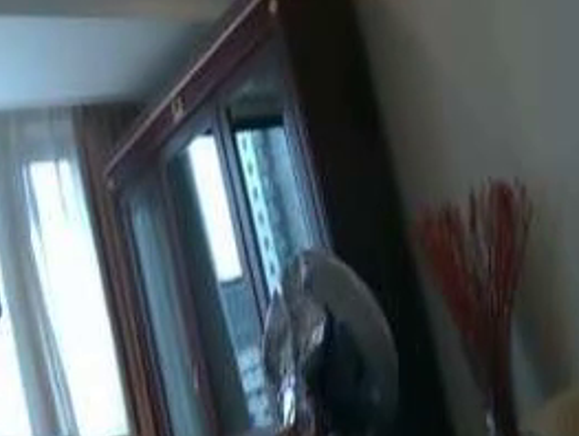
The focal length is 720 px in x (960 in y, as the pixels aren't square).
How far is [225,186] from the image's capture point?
10.130ft

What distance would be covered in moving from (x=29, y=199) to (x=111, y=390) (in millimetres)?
907

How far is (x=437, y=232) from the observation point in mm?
2583

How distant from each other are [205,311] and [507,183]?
1371mm

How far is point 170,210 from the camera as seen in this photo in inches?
135.57

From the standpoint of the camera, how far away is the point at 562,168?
2.446 meters

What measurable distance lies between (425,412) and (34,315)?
6.920 feet

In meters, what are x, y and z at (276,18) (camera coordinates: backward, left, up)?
(-2.812, 0.060, 0.568)

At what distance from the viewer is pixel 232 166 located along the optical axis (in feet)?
10.037

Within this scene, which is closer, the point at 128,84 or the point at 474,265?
the point at 474,265

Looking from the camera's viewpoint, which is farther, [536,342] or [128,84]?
[128,84]

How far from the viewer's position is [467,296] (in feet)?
8.260

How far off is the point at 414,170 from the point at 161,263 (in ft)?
4.333

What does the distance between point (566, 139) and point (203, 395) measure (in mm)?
1693

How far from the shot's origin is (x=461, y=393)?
109.05 inches

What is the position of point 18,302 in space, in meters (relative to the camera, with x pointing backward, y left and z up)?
(-3.607, 1.419, -0.330)

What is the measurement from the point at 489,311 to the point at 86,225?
2.355 m

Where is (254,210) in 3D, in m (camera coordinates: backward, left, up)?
(-2.997, 0.155, 0.021)

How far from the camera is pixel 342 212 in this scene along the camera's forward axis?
9.056 feet

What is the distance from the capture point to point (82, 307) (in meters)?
3.867
